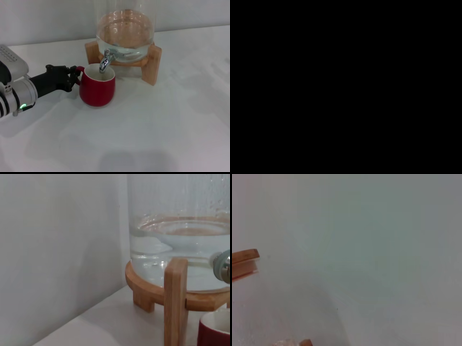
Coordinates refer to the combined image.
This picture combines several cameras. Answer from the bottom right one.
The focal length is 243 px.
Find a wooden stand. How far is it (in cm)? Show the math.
Location: (244, 260)
Opposite edges: (246, 250), (246, 276)
Span in the image = 276 - 250 = 26 px
Actual span: about 3.5 cm
Depth = focal length * actual span / span in the image = 243 * 3.5 / 26 = 32.7 cm
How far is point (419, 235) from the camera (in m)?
0.422
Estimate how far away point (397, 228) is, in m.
0.432
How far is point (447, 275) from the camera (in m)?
0.412
